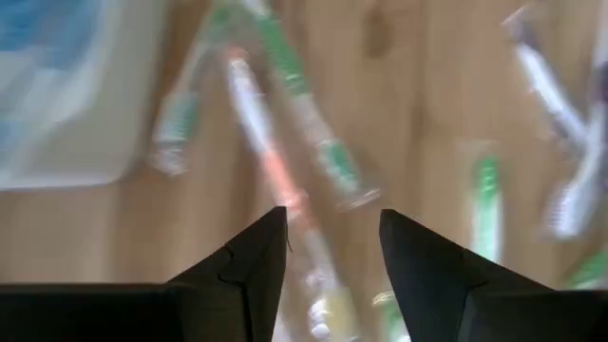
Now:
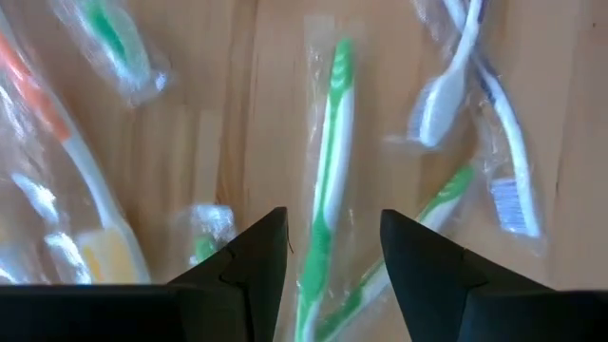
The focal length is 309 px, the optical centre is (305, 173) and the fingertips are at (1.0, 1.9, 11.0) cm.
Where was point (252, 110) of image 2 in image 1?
[426, 212]
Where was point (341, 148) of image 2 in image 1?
[495, 236]
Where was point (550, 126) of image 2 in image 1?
out of view
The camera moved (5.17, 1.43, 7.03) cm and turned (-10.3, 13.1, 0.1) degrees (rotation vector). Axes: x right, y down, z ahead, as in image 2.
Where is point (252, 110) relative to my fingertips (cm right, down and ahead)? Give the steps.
Same point in image 1: (426, 212)
Lens distortion: small
With the camera's turn undone = (426, 212) rotated by (10.3, -13.1, -0.1) degrees = (349, 155)
Disparity in x = 349 - 252 = 97 px
Pixels from centre = 349 - 305 = 44 px
Depth = (focal length × move right - pixels from centre × move ahead) / disparity = (309 × 5.17 - 44 × 7.03) / 97 = (1597.53 - 309.32) / 97 = 1288.21 / 97 = 13.3 cm
Right of the camera = (x - centre x) × depth / focal length = (252 - 305) × 13.3 / 309 = -2.3 cm
Down from the camera = (y - centre y) × depth / focal length = (110 - 173) × 13.3 / 309 = -2.7 cm
Offset = (right, down, depth) - fingertips = (-2.3, -2.7, 13.3) - (1.0, 1.9, 11.0) = (-3.3, -4.6, 2.3) cm
If I closed now, would that point be between the fingertips? no
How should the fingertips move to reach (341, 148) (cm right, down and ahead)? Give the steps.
Same point in image 1: (495, 236)
Lens distortion: small
With the camera's turn undone = (495, 236) rotated by (10.3, -13.1, -0.1) degrees = (406, 176)
Disparity in x = 406 - 341 = 65 px
Pixels from centre = 406 - 305 = 101 px
Depth = (focal length × move right - pixels from centre × move ahead) / disparity = (309 × 5.17 - 101 × 7.03) / 65 = (1597.53 - 710.03) / 65 = 887.5 / 65 = 13.7 cm
Right of the camera = (x - centre x) × depth / focal length = (341 - 305) × 13.7 / 309 = 1.6 cm
Down from the camera = (y - centre y) × depth / focal length = (148 - 173) × 13.7 / 309 = -1.1 cm
Offset = (right, down, depth) - fingertips = (1.6, -1.1, 13.7) - (1.0, 1.9, 11.0) = (0.6, -3.0, 2.7) cm
If I closed now, would that point be between the fingertips? no
